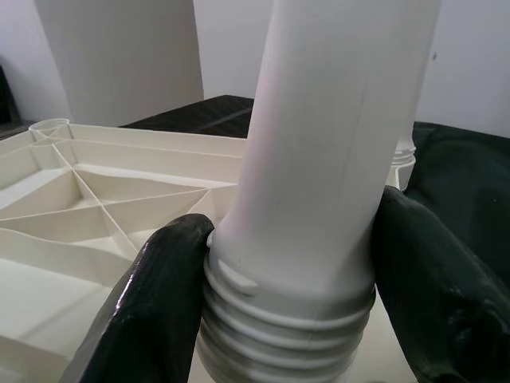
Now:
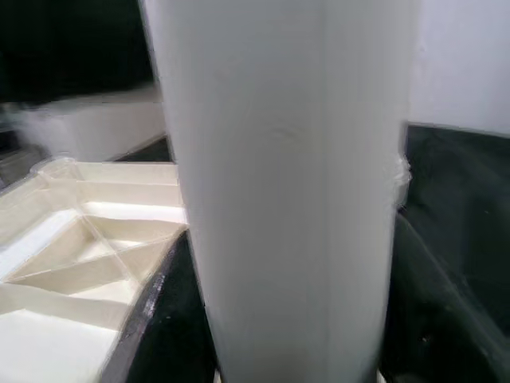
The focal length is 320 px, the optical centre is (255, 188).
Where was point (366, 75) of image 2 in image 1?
out of view
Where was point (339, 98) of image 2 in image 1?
out of view
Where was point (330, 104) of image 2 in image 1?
out of view
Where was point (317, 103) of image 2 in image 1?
out of view
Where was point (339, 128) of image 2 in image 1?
out of view
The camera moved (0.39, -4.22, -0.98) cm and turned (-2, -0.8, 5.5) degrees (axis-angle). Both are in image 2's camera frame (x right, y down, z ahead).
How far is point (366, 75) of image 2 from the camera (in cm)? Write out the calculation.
In image 1: out of view, so can't triangulate
Depth ≈ 5.7 cm
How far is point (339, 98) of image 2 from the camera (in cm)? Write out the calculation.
In image 1: out of view, so can't triangulate
Depth ≈ 5.6 cm
